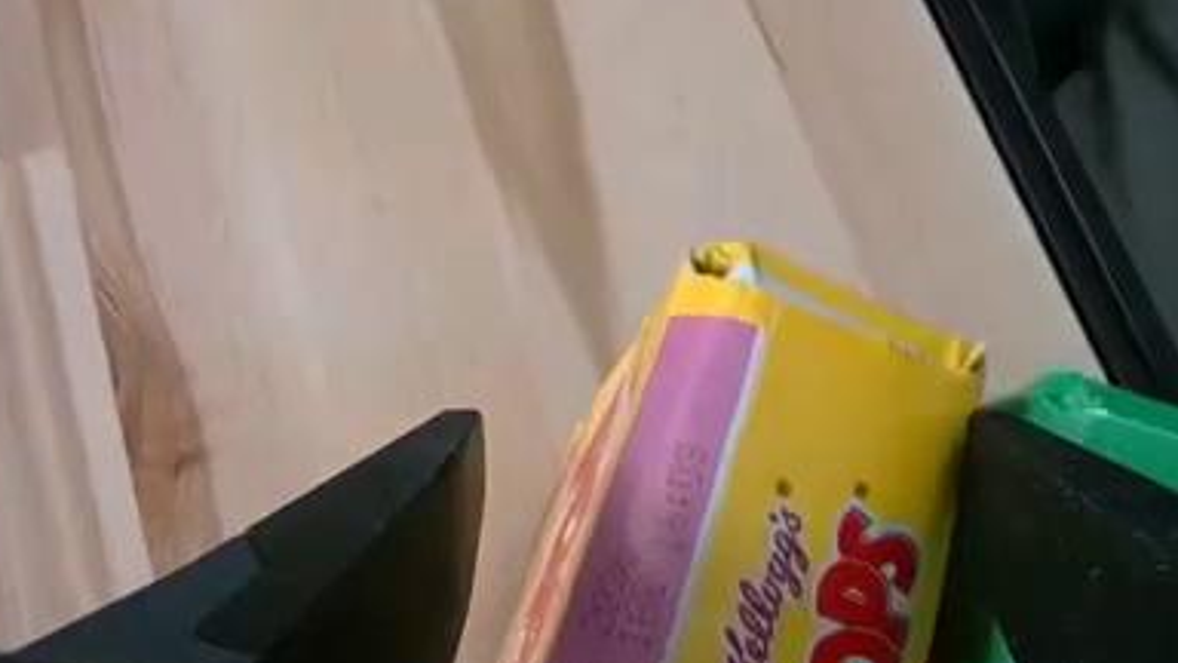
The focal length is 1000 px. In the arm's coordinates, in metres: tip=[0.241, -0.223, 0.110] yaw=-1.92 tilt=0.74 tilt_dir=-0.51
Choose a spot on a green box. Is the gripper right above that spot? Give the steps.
Green box: at (1170, 455)
Going straight down, the gripper lands at: (739, 459)
Gap right in the image ~ 0.046 m
Gap up in the image ~ -0.001 m
Image right, in the arm's axes = (cos(yaw), sin(yaw)) = (cos(-1.92), sin(-1.92)) = (-0.342, -0.940)
Image up, in the arm's axes = (-sin(yaw), cos(yaw)) = (0.940, -0.342)
Move = gap right * image right + gap up * image up = 0.046 * (-0.342, -0.940) + (-0.001) * (0.940, -0.342) = (-0.017, -0.043) m
New position = tip + move = (0.241, -0.223) + (-0.017, -0.043) = (0.224, -0.266) m
Length of the move = sqrt((-0.017)**2 + (-0.043)**2) = 0.046 m
Lined up (within 0.02 m)? 0.046 >= 0.02, so no
